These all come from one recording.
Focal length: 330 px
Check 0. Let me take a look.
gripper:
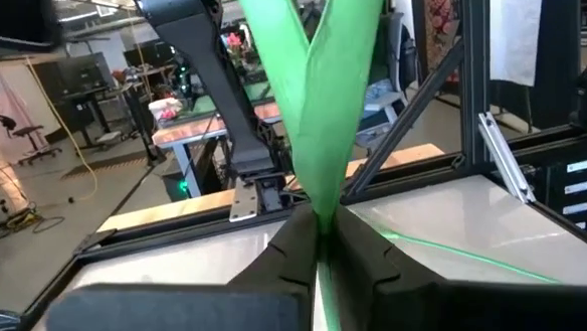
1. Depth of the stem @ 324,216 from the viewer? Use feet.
0.3 feet
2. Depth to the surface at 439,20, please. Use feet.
10.1 feet
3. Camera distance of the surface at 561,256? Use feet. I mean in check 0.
1.2 feet
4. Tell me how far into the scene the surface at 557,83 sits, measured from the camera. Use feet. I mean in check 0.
6.7 feet
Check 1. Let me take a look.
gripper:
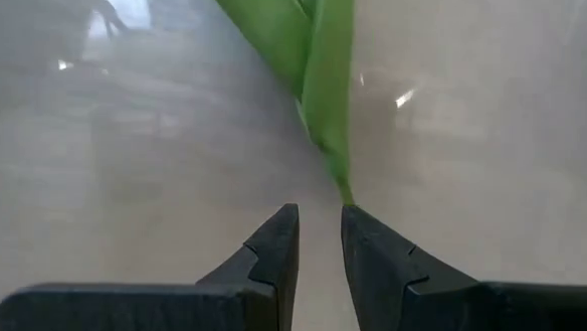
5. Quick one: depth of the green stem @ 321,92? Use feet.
0.3 feet
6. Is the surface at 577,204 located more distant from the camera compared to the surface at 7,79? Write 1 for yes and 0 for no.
1
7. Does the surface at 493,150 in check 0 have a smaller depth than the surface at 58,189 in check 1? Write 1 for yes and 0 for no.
0
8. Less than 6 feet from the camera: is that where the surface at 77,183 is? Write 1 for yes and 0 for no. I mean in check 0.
0
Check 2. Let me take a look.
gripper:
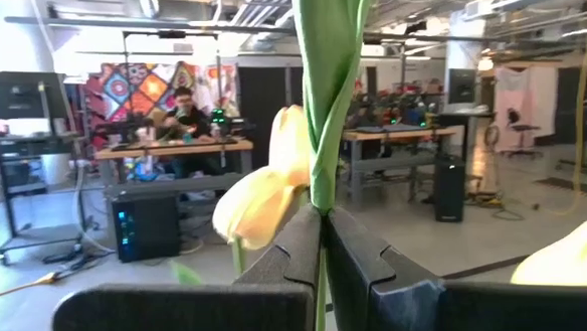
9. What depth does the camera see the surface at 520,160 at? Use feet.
17.1 feet
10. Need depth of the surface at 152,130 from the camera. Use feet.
9.9 feet
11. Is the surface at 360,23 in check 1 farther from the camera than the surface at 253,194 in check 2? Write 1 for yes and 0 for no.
0
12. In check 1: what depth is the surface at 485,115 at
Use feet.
0.4 feet
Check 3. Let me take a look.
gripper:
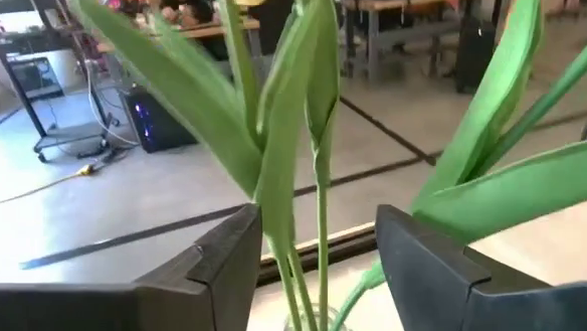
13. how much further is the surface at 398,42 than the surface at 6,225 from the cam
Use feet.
4.1 feet
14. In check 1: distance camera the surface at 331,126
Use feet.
0.3 feet
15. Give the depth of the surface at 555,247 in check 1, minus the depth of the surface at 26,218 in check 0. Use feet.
-10.0 feet
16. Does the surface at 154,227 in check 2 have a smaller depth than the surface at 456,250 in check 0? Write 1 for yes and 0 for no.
0
